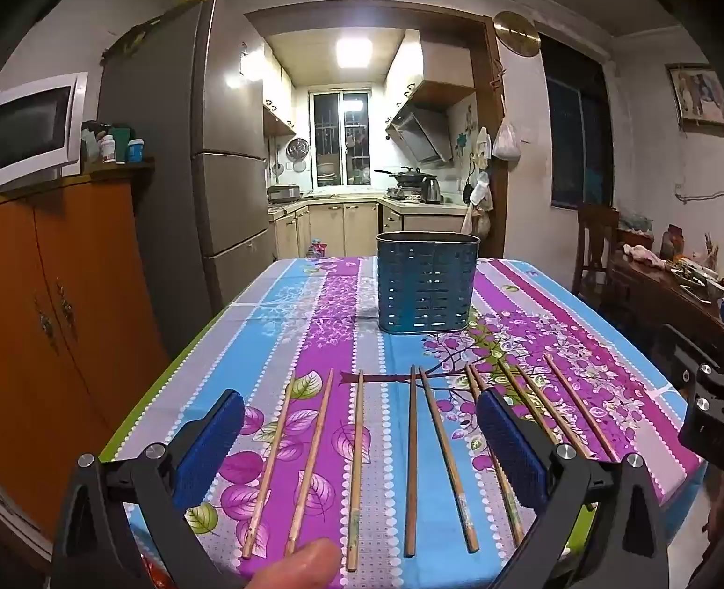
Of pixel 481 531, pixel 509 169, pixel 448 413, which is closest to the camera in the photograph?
pixel 481 531

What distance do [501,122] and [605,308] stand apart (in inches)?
49.95

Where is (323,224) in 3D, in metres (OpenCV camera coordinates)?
(-0.424, -0.790, 3.143)

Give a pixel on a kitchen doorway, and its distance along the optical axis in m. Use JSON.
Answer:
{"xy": [359, 127], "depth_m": 3.250}

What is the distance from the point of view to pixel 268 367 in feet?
1.17

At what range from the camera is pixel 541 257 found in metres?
1.59

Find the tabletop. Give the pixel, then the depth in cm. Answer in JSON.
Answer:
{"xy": [312, 315], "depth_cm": 49.3}

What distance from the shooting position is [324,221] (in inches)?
123.41

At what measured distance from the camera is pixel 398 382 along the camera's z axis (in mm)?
327

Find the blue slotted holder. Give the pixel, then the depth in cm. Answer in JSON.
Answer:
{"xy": [427, 284], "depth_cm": 40.0}

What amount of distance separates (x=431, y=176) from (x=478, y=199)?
701mm

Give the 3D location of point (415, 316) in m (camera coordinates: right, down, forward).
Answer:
(0.079, 0.033, 0.420)

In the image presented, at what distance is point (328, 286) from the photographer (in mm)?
621

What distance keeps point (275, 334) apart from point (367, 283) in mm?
257

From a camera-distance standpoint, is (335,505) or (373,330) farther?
(373,330)

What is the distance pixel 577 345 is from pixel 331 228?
9.845ft

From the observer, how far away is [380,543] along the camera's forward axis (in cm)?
14.9

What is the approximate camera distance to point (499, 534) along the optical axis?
0.463ft

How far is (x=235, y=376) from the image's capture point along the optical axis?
0.34m

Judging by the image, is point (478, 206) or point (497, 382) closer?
point (497, 382)
